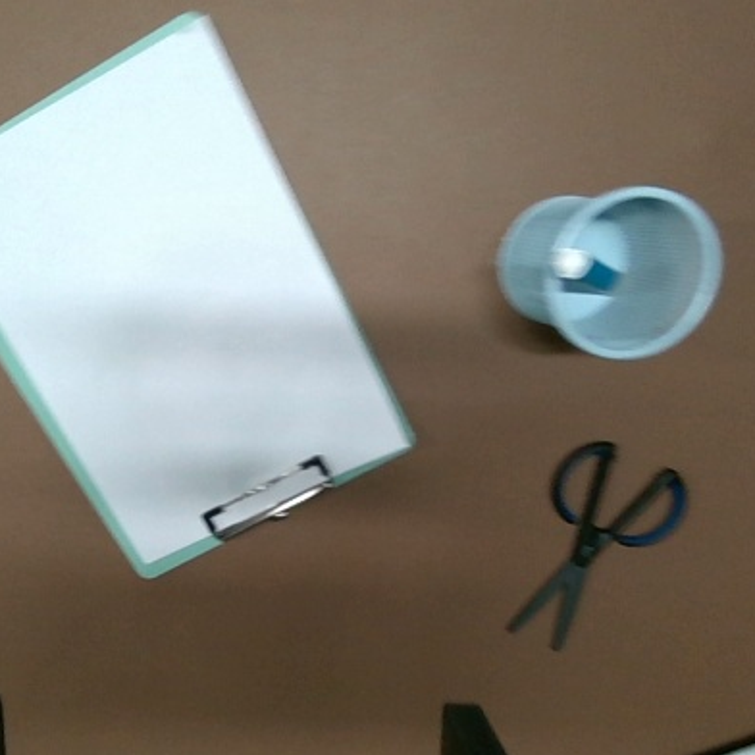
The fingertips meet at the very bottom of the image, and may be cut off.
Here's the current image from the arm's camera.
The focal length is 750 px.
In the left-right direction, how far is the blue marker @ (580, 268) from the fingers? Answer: Right by 17.9 centimetres
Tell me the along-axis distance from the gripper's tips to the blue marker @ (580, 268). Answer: 25.9 centimetres
